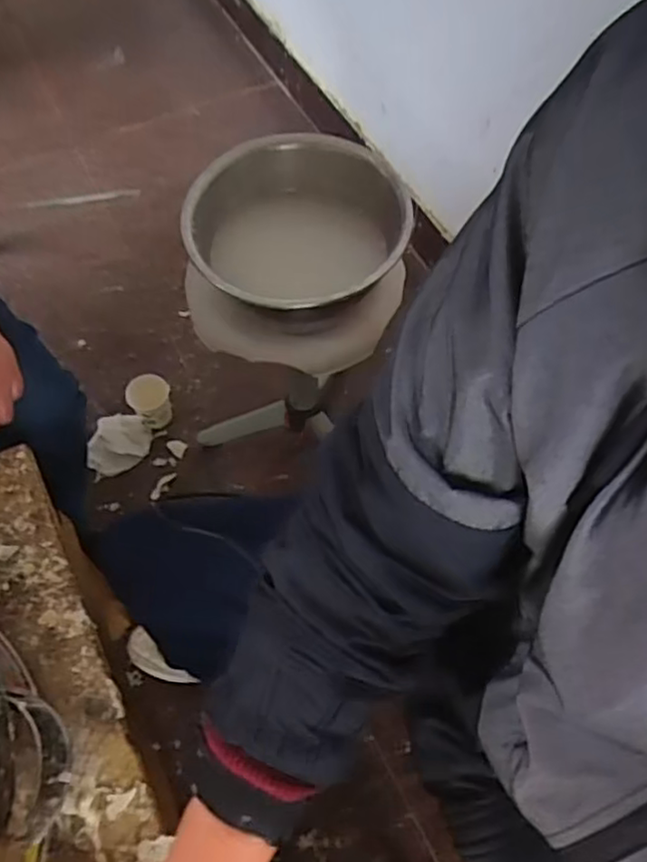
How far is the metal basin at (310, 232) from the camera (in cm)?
77.9
